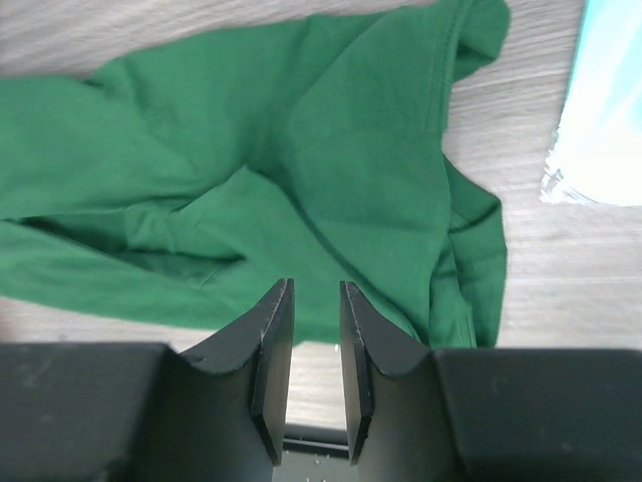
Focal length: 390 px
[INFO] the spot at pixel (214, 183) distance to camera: 30.0 centimetres
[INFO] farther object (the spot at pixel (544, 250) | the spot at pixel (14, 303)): the spot at pixel (14, 303)
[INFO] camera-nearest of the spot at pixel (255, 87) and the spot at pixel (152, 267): the spot at pixel (255, 87)
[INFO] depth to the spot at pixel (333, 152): 25.3 centimetres
